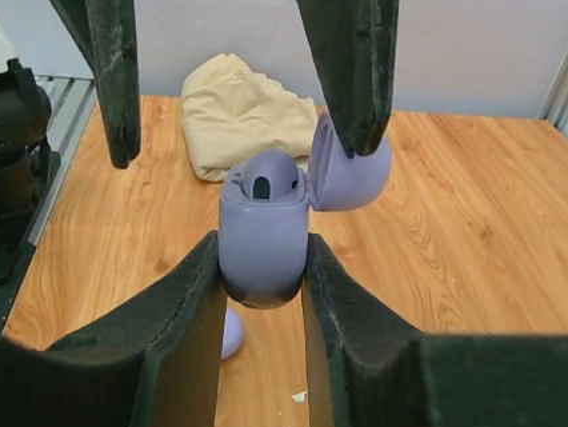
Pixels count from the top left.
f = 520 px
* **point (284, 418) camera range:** 38.0 centimetres.
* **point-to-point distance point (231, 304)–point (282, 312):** 4.4 centimetres.
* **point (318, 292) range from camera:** 10.0 centimetres.
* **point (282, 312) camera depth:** 45.6 centimetres.
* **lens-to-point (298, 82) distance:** 78.8 centimetres.
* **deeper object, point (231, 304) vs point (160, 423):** Point (231, 304).
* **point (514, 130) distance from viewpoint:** 80.1 centimetres.
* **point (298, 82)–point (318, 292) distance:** 72.2 centimetres.
